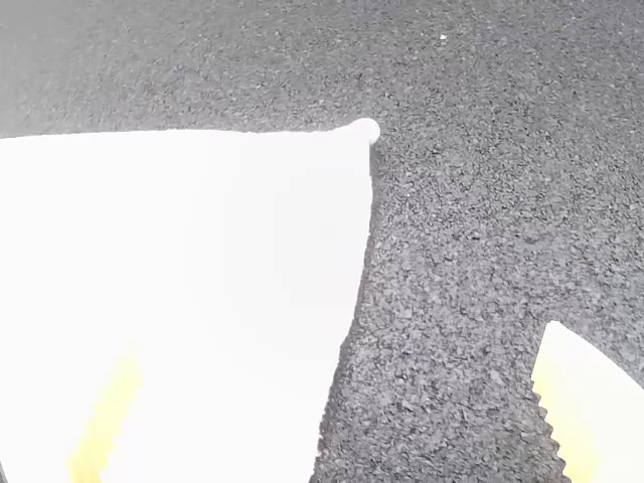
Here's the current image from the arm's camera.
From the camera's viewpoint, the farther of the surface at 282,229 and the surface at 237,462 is the surface at 282,229.
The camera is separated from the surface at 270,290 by 192 mm.
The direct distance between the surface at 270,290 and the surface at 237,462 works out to 61 mm.
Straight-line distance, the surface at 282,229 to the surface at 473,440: 102 mm.
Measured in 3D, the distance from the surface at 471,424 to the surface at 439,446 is 12 mm.
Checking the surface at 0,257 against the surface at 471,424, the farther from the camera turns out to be the surface at 0,257.
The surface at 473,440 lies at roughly 152 mm from the camera.
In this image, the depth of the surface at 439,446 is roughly 153 mm.
